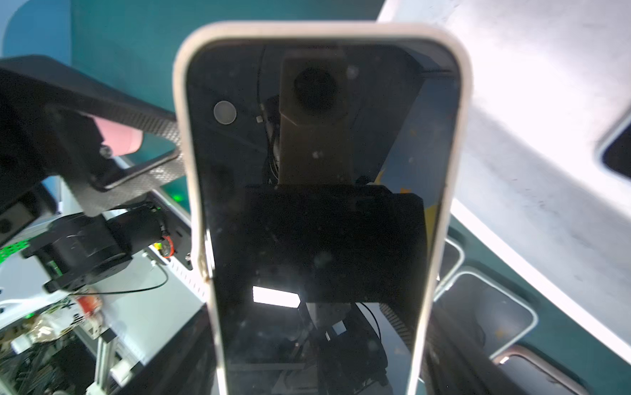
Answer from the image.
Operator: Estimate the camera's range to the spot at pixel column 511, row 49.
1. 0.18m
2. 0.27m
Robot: 1
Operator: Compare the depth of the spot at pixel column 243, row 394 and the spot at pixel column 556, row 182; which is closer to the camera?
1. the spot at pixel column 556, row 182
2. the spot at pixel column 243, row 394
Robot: 2
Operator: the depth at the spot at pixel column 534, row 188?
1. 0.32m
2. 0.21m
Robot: 2
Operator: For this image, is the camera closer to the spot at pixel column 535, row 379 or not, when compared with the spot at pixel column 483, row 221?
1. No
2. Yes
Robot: 1
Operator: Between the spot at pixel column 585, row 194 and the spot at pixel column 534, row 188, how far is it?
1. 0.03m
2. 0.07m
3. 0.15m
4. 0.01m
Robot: 1
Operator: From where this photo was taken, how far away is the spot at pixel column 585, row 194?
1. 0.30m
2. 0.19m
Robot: 2
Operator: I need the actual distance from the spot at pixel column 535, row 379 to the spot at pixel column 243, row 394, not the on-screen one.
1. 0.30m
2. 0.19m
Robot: 1
